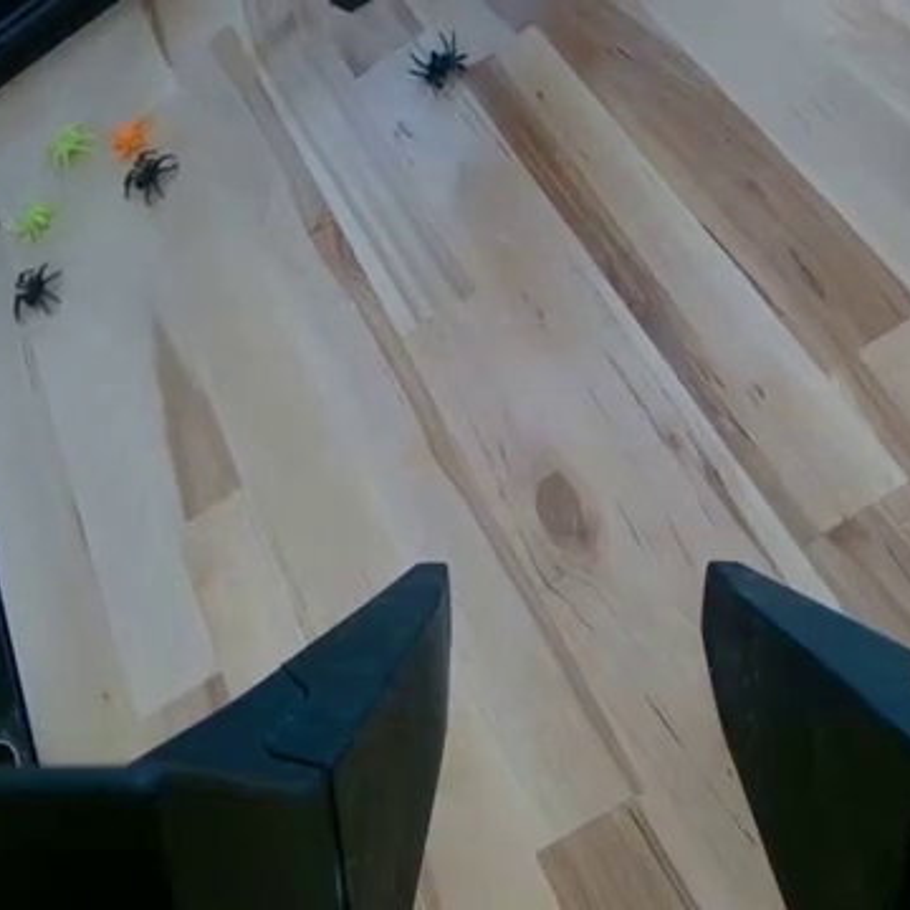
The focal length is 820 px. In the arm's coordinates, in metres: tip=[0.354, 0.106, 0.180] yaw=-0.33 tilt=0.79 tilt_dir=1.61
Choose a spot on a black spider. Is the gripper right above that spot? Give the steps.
Black spider: pixel (448, 61)
Spot straight below the gripper: (736, 696)
Error right in the picture ≈ -0.110 m
Error up in the picture ≈ 0.308 m
Picture right, in the arm's axes = (cos(yaw), sin(yaw)) = (cos(-0.33), sin(-0.33)) = (0.946, -0.324)
Picture up, in the arm's axes = (-sin(yaw), cos(yaw)) = (0.324, 0.946)
Move = error right × picture right + error up × picture up = -0.110 × (0.946, -0.324) + 0.308 × (0.324, 0.946) = (-0.004, 0.327) m
Goal = tip + move = (0.354, 0.106) + (-0.004, 0.327) = (0.350, 0.433) m
Distance to move = √((-0.004)² + 0.327²) = 0.327 m
Lined up (within 0.02 m)? 0.327 ≥ 0.02, so no
